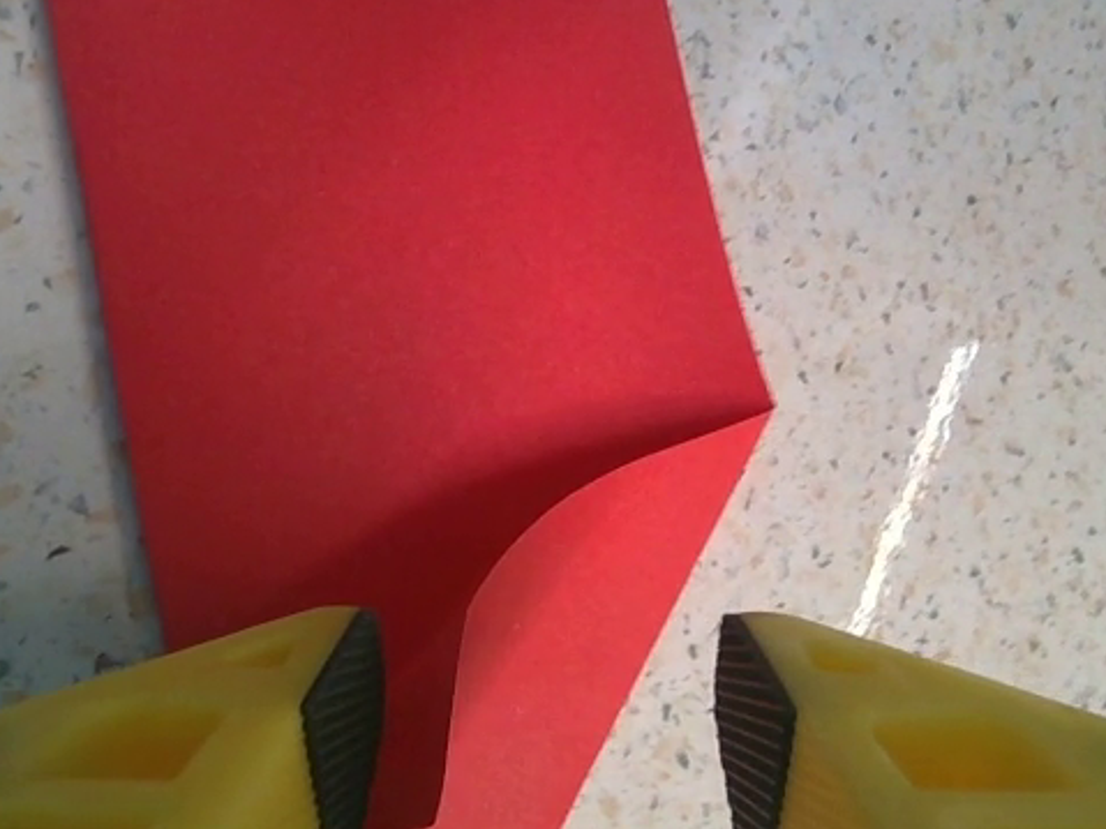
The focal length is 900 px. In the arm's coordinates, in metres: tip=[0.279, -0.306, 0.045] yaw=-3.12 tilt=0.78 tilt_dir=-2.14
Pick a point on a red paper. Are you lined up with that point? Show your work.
Red paper: pixel (442, 389)
Where the gripper would land if lowered vertically: (431, 607)
Offset right in the image ~ 0.001 m
Offset up in the image ~ 0.029 m
Image right, in the arm's axes = (cos(yaw), sin(yaw)) = (cos(-3.12), sin(-3.12)) = (-1.000, -0.022)
Image up, in the arm's axes = (-sin(yaw), cos(yaw)) = (0.022, -1.000)
Move = offset right * image right + offset up * image up = 0.001 * (-1.000, -0.022) + 0.029 * (0.022, -1.000) = (0.000, -0.029) m
Goal = tip + move = (0.279, -0.306) + (0.000, -0.029) = (0.279, -0.335) m
Length of the move = sqrt(0.000**2 + (-0.029)**2) = 0.029 m
Lined up (within 0.02 m)? 0.029 >= 0.02, so no
